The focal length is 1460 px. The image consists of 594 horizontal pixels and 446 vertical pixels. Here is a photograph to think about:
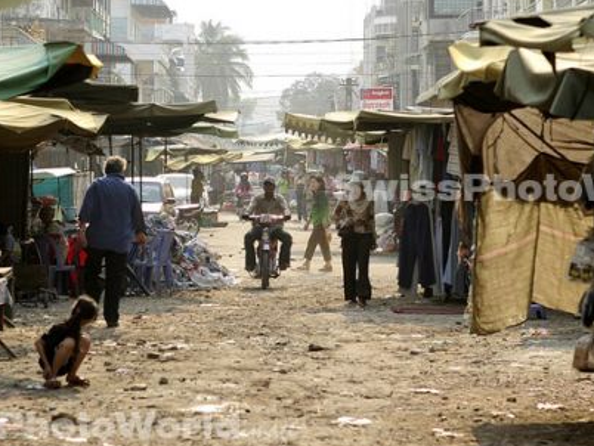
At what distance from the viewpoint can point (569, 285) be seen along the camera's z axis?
33.6 ft

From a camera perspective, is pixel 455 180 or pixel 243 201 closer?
pixel 455 180

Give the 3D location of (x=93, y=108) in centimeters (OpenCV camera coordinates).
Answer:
(-273, -154, 1965)

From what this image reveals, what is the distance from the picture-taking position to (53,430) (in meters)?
9.12

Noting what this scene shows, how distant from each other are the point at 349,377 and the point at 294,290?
9.29m

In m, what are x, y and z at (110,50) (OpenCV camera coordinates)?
(-8.91, -8.20, 69.55)

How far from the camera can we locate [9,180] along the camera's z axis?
64.5ft

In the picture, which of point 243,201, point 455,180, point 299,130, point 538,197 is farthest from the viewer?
point 243,201

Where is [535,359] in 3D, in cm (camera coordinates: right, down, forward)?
(209, 120, 1289)

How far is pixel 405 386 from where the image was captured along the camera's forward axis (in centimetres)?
1135

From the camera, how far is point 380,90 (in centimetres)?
6230

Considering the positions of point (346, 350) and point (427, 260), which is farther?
point (427, 260)

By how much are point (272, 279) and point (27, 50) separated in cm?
1261

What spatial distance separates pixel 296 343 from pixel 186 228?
41.4ft

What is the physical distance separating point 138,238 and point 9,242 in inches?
79.5

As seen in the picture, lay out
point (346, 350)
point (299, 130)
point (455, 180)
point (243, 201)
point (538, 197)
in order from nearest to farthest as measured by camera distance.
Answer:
point (538, 197) → point (346, 350) → point (455, 180) → point (299, 130) → point (243, 201)

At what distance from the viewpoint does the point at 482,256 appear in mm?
10129

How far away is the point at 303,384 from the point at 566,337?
13.3 ft

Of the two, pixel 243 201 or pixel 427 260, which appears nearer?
pixel 427 260

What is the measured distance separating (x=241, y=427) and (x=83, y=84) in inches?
384

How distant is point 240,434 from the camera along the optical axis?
8.93 meters

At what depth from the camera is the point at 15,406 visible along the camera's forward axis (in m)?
10.1

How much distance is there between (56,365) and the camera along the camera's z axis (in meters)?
10.9
